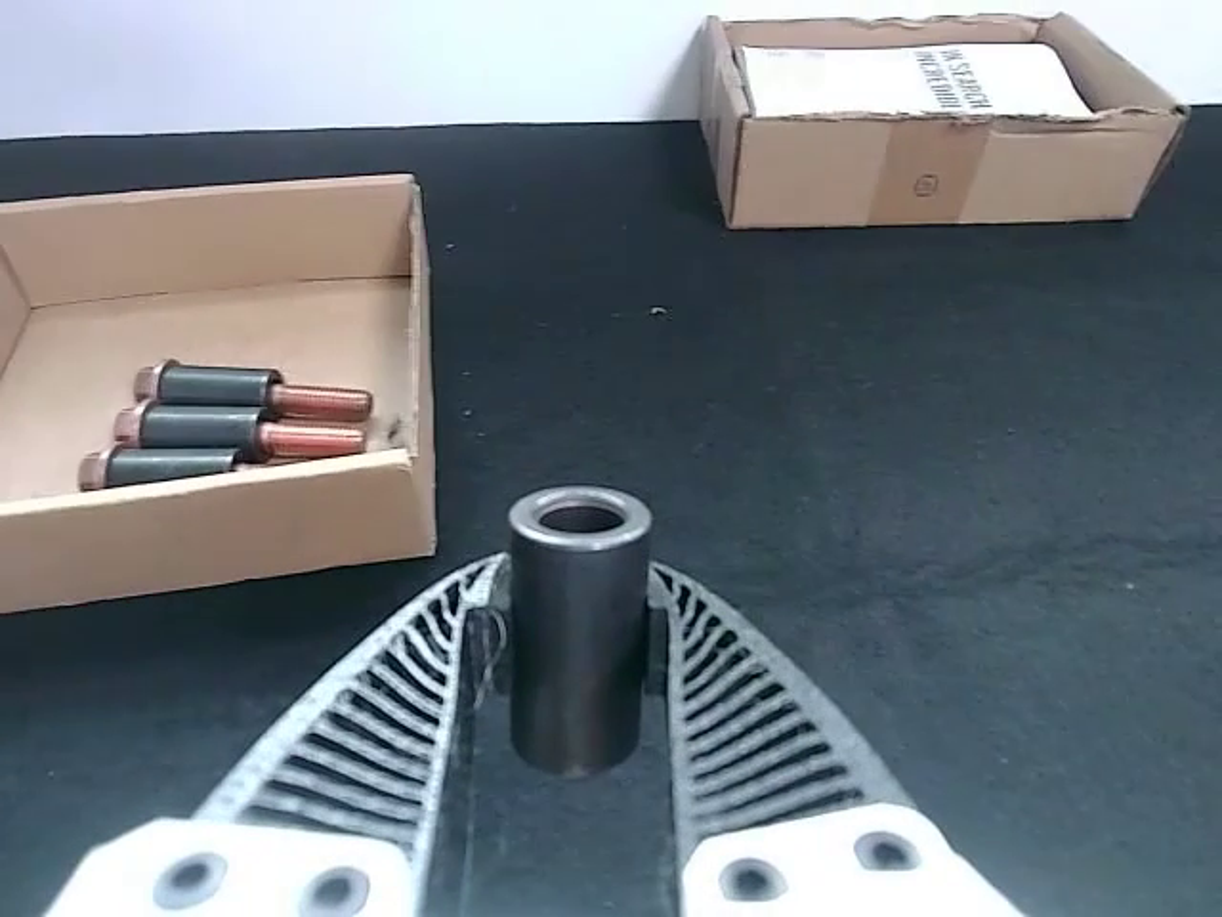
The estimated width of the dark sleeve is 0.8 in.
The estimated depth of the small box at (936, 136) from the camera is 14.3 in.
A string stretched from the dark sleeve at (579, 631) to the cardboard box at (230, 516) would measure 6.1 in.
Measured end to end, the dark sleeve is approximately 1.6 in.
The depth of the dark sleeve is 4.7 in.
